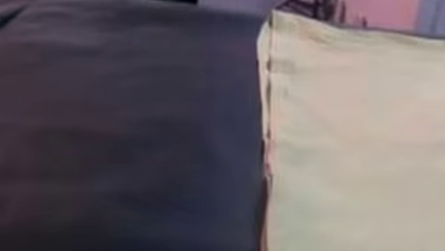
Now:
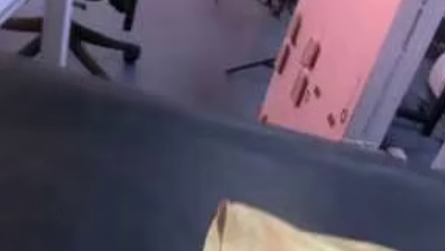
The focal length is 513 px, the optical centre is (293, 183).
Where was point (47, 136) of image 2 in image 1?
[155, 31]
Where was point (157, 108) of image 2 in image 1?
[232, 15]
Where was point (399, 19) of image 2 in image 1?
out of view
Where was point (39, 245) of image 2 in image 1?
[165, 77]
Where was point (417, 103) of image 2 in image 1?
out of view
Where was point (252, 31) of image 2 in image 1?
hidden
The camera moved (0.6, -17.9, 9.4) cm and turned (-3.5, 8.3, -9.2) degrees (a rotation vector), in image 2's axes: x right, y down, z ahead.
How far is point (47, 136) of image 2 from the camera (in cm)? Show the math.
Same point in image 1: (155, 31)
Lens distortion: small
Corrected for the turn = (155, 31) rotated by (3.5, -8.3, 9.2) degrees = (99, -40)
Parallax in y = -40 − 136 = -176 px
Pixels from centre = -40 − 183 = -223 px
Depth = (focal length × move down − pixels from centre × move ahead) ÷ parallax = (513 × (-17.9) − (-223) × 9.4) ÷ (-176) = (-9182.7 − (-2096.2)) ÷ (-176) = -7086.5 ÷ (-176) = 40.3 cm
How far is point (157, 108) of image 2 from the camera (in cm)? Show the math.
Same point in image 1: (232, 15)
Lens distortion: small
Corrected for the turn = (232, 15) rotated by (3.5, -8.3, 9.2) degrees = (185, -39)
Parallax in y = -39 − 108 = -147 px
Pixels from centre = -39 − 183 = -222 px
Depth = (focal length × move down − pixels from centre × move ahead) ÷ parallax = (513 × (-17.9) − (-222) × 9.4) ÷ (-147) = (-9182.7 − (-2086.8)) ÷ (-147) = -7095.9 ÷ (-147) = 48.3 cm
